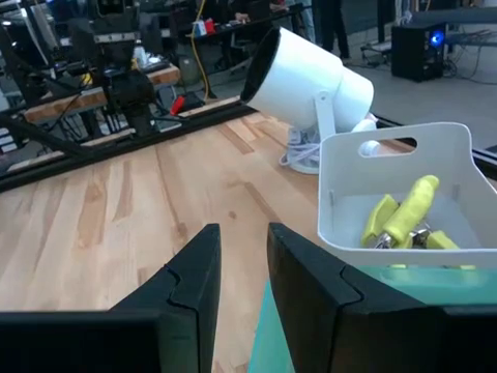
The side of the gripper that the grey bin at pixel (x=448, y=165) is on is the right.
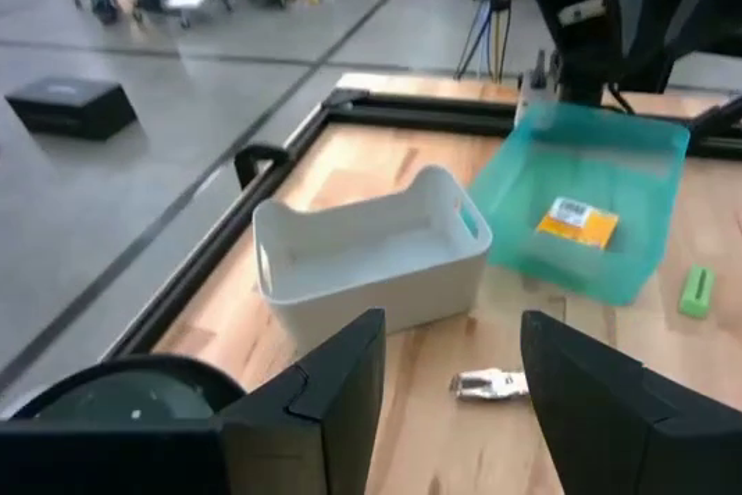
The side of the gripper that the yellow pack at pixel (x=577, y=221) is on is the right.
